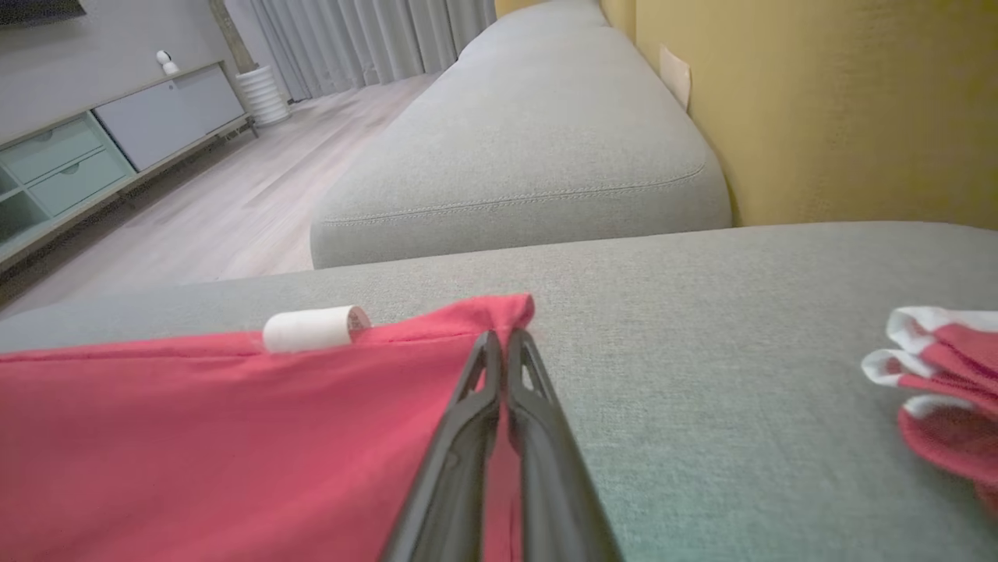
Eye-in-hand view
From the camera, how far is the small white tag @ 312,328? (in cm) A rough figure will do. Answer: 10 cm
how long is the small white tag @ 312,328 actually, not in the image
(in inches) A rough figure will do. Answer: 1 in
